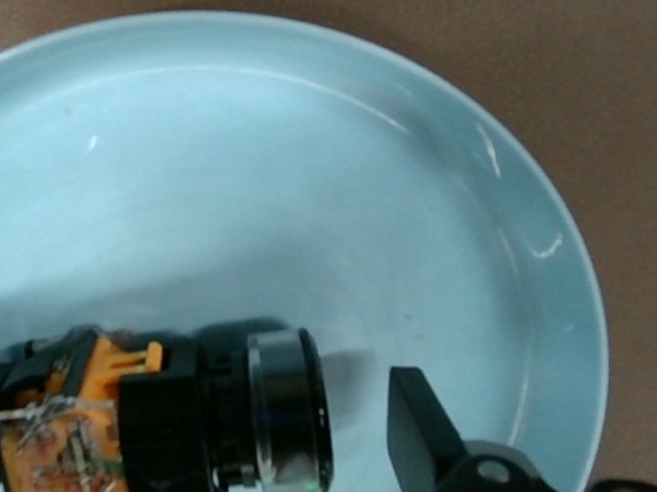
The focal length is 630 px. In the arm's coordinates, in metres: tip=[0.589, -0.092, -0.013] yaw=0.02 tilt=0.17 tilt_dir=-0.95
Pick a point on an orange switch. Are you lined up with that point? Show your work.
Orange switch: pixel (160, 439)
Going straight down, the gripper lands at: (204, 400)
Gap right in the image ≈ -0.010 m
Gap up in the image ≈ 0.017 m, ignoring height (the point only appears below the landing spot because of the viewpoint)
Image right, in the arm's axes = (cos(yaw), sin(yaw)) = (cos(0.02), sin(0.02)) = (1.000, 0.020)
Image up, in the arm's axes = (-sin(yaw), cos(yaw)) = (-0.020, 1.000)
Move = gap right × image right + gap up × image up = -0.010 × (1.000, 0.020) + 0.017 × (-0.020, 1.000) = (-0.010, 0.017) m
New position = tip + move = (0.589, -0.092) + (-0.010, 0.017) = (0.579, -0.075) m
Length of the move = √((-0.010)² + 0.017²) = 0.01972 m
Lined up (within 0.02 m)? 0.01972 < 0.02, so yes
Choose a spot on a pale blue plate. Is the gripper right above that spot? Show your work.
Pale blue plate: pixel (205, 159)
Going straight down, the gripper lands at: (204, 400)
Gap right in the image ≈ 0.002 m
Gap up in the image ≈ 0.069 m
Image right, in the arm's axes = (cos(yaw), sin(yaw)) = (cos(0.02), sin(0.02)) = (1.000, 0.020)
Image up, in the arm's axes = (-sin(yaw), cos(yaw)) = (-0.020, 1.000)
Move = gap right × image right + gap up × image up = 0.002 × (1.000, 0.020) + 0.069 × (-0.020, 1.000) = (0.001, 0.069) m
New position = tip + move = (0.589, -0.092) + (0.001, 0.069) = (0.590, -0.023) m
Length of the move = √(0.001² + 0.069²) = 0.069 m
Lined up (within 0.02 m)? 0.069 ≥ 0.02, so no
